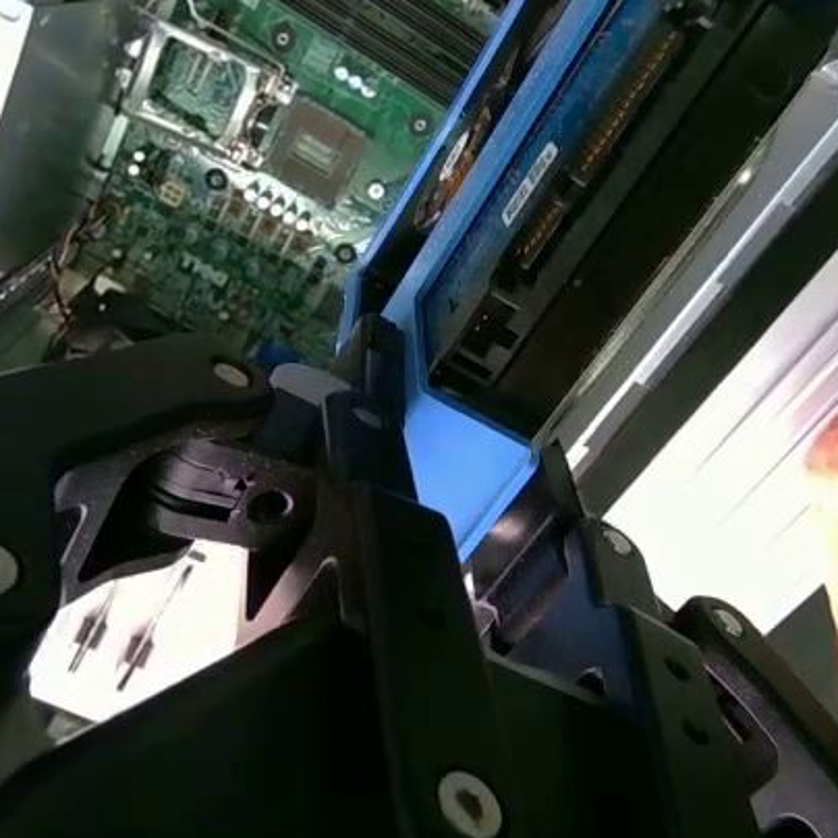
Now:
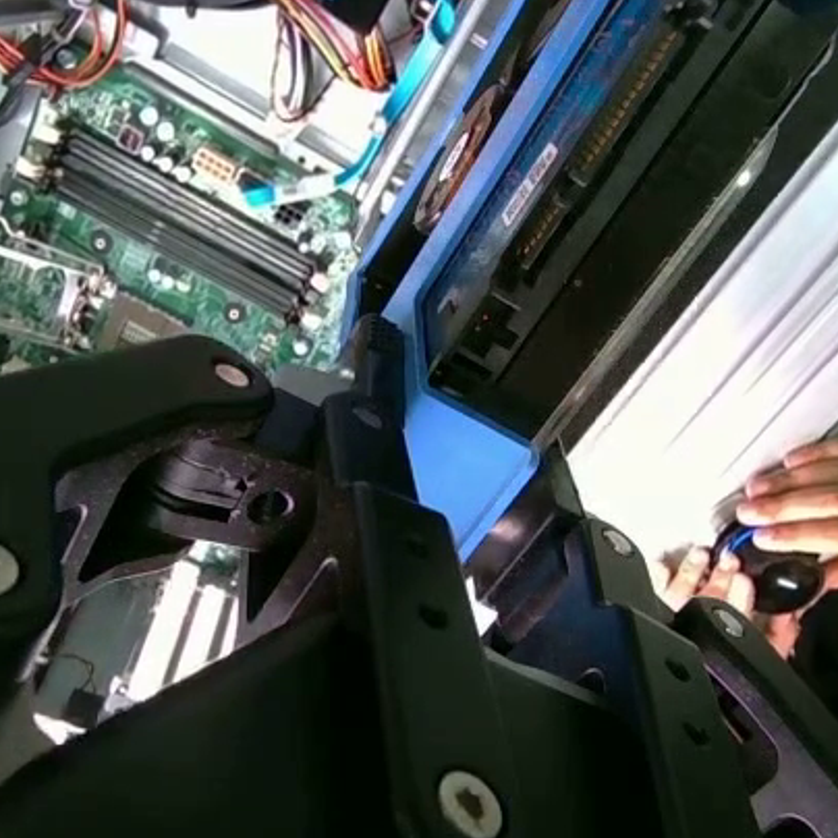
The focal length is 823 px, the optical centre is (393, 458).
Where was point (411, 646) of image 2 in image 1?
on the gripper
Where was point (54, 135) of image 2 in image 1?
out of view
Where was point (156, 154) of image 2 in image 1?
out of view
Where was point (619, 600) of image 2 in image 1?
on the gripper
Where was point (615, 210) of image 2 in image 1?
moved
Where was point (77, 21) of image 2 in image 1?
out of view
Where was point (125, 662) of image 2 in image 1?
hidden
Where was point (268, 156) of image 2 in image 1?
out of view
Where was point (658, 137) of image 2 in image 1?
moved
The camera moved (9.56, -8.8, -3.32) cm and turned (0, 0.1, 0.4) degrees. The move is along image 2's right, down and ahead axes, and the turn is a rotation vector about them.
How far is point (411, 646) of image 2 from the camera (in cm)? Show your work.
Match in image 1: it moves with the camera, so can't triangulate
Estimated depth ≈ 7.8 cm
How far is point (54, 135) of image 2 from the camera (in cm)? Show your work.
Match in image 1: out of view, so can't triangulate
Estimated depth ≈ 37.3 cm
